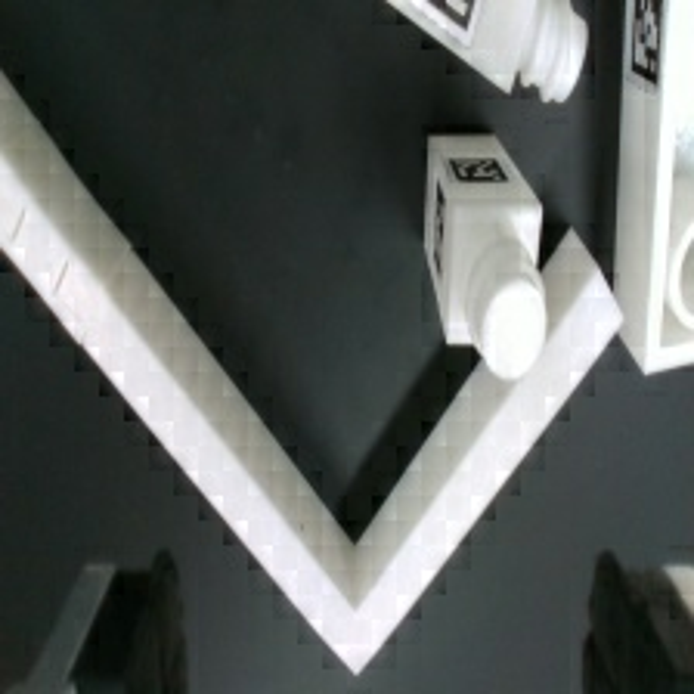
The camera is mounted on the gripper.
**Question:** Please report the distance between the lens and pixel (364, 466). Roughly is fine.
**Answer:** around 27 centimeters

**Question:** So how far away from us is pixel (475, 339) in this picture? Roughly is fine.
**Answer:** around 16 centimeters

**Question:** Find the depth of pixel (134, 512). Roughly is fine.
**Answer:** around 28 centimeters

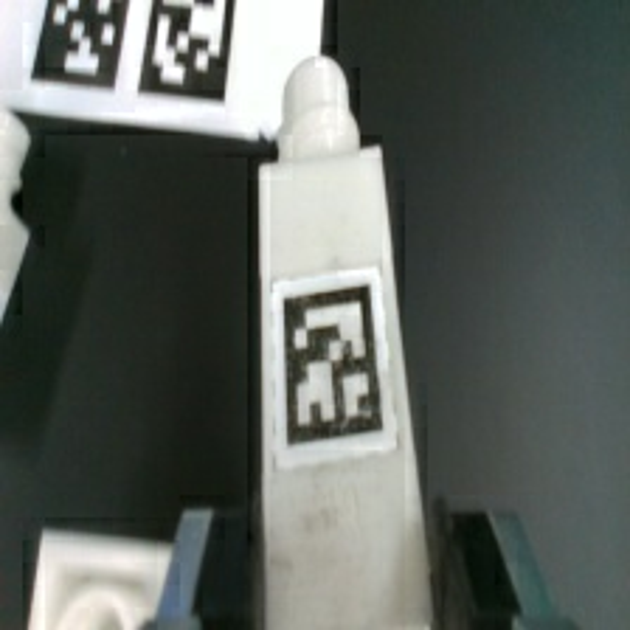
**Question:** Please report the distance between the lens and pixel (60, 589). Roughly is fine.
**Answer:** around 17 centimeters

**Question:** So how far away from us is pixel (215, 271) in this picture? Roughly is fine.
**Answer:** around 22 centimeters

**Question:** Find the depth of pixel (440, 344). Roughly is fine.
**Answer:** around 21 centimeters

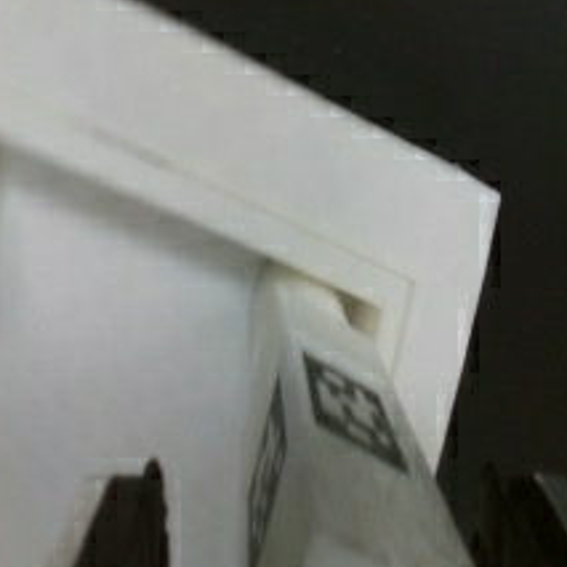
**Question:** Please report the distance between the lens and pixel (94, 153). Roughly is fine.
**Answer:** around 11 centimeters

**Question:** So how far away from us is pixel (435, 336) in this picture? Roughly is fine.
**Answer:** around 13 centimeters

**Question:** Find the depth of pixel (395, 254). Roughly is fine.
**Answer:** around 12 centimeters

